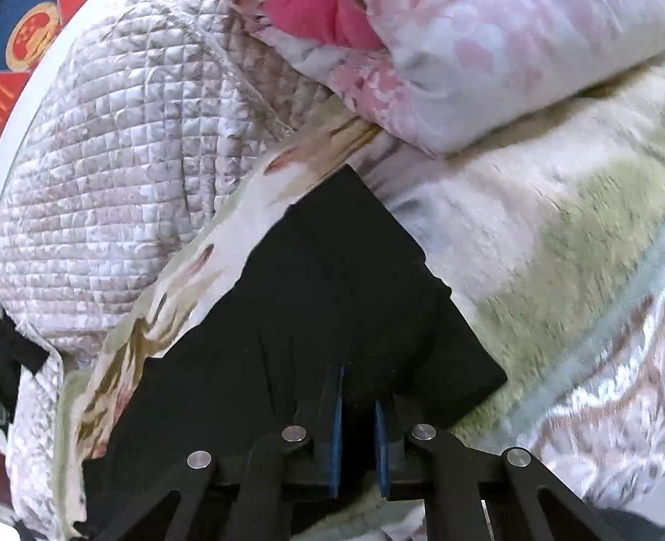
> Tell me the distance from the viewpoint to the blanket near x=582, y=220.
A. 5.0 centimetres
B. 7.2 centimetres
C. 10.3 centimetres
C
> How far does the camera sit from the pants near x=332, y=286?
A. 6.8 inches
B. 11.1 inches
A
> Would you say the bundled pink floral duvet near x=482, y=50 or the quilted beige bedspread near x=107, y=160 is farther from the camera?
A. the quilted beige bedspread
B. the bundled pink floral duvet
A
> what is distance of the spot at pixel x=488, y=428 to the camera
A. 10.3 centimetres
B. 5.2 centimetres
A
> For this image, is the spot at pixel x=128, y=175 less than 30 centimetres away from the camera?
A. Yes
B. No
B
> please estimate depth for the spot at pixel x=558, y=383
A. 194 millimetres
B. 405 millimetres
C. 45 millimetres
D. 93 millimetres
D
